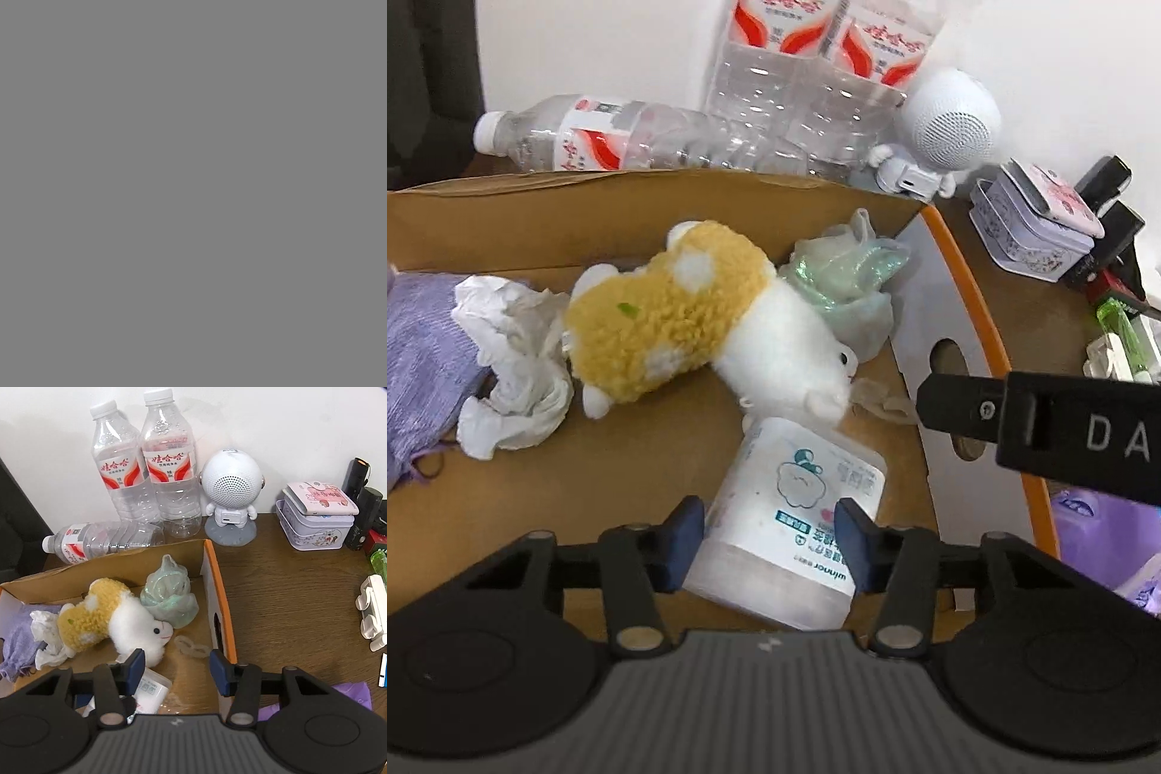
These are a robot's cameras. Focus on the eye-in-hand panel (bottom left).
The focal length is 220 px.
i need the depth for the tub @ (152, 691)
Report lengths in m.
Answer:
0.183
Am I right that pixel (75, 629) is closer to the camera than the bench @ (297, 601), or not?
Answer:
yep
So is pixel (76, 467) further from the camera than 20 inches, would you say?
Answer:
nope
